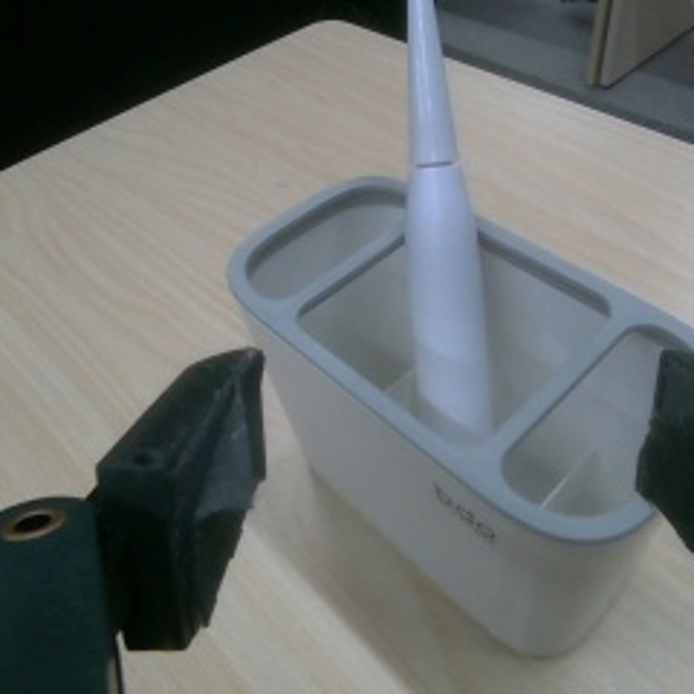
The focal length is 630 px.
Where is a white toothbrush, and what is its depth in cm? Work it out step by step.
Pixel: (443, 276)
Edges: (406, 221), (472, 216)
Size in pixels = sqrt((472 - 406)**2 + (221 - 216)**2) = 66 px
Physical size ~ 2.1 cm
Distance = focal length * physical size / size in pixels = 630 * 2.1 / 66 = 20.0 cm
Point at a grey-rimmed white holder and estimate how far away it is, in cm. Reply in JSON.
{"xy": [423, 478], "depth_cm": 17.0}
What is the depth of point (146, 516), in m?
0.07
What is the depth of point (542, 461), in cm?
24.1
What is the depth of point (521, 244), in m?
0.20
